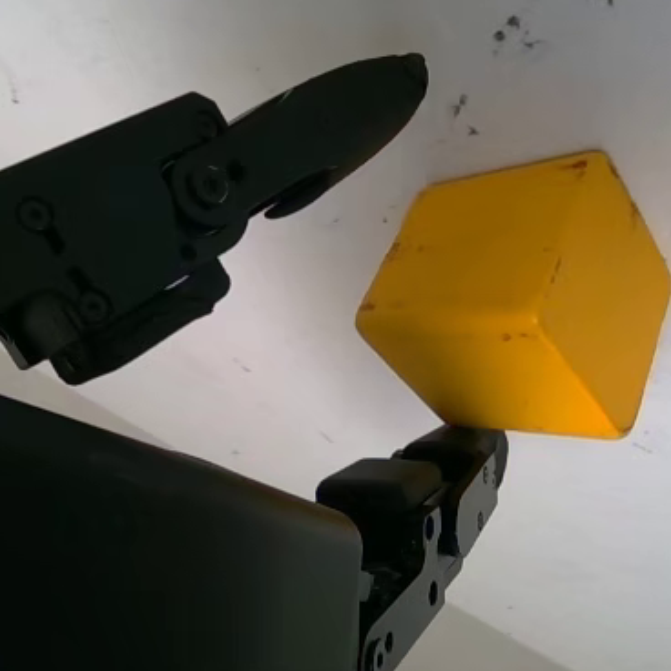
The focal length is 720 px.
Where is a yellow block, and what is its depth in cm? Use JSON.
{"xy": [516, 299], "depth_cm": 14.1}
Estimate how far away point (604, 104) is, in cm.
14.7
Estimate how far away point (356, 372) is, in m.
0.314
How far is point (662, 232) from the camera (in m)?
0.167
